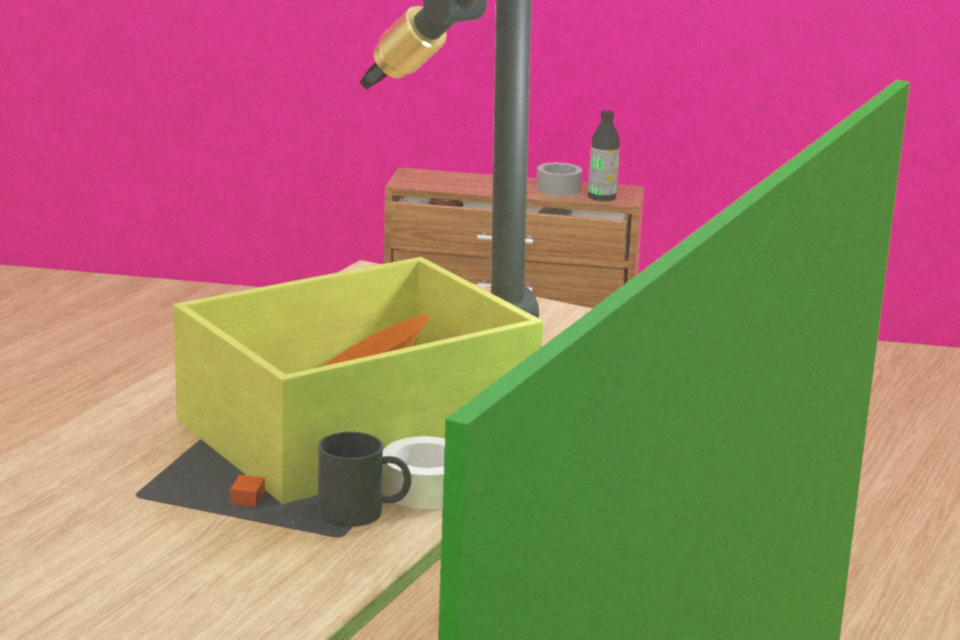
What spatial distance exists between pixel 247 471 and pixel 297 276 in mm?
2960

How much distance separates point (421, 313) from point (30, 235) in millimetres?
2974

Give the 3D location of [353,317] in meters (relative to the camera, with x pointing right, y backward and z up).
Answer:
(-0.183, -2.607, 0.004)

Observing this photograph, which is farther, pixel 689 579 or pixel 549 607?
pixel 689 579

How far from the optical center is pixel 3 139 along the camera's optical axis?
5.257 metres

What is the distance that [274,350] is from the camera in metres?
2.545

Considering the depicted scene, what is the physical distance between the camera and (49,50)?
5.140 m

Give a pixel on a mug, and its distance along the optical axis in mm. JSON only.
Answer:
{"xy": [354, 479], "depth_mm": 2200}

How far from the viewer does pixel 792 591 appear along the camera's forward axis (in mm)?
2589

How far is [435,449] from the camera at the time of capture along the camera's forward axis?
2348 mm

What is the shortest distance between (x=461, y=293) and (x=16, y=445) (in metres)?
2.019

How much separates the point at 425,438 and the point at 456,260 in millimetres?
1755

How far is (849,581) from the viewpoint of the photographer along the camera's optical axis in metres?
3.786

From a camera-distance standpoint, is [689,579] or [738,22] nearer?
[689,579]

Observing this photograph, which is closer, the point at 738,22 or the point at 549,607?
the point at 549,607

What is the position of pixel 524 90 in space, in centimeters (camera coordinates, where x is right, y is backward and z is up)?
(6.3, -254.3, 32.3)

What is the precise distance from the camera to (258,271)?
5287 millimetres

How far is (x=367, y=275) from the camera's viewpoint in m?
2.597
